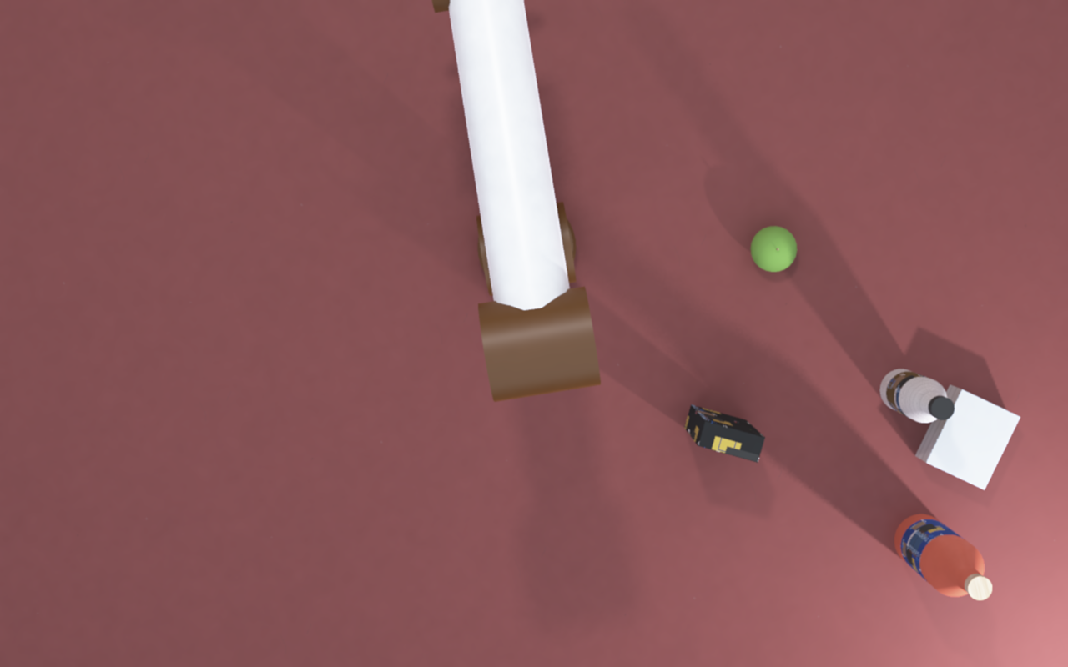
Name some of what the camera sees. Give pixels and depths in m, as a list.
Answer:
- box (969, 438): 2.187 m

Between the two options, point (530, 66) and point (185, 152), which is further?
point (185, 152)

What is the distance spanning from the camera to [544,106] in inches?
87.32

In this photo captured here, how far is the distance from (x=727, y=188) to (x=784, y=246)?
123 millimetres

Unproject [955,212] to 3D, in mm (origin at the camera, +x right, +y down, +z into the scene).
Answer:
(597, -172, 2229)

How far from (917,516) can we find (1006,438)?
0.555 feet

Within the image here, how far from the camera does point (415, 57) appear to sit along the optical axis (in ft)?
7.261

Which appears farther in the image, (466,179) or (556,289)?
(466,179)

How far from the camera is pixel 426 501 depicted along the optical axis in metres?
2.257

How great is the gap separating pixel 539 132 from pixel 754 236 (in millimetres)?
622

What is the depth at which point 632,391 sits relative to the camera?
2.246m

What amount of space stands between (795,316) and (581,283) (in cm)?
30.9

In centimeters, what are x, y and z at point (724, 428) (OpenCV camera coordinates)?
(25.0, 12.4, 206.2)

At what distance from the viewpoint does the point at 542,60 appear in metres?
2.214

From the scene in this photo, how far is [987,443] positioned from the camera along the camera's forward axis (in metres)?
2.187

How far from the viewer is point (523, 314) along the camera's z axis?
5.310 feet

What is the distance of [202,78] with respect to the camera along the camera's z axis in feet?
7.267
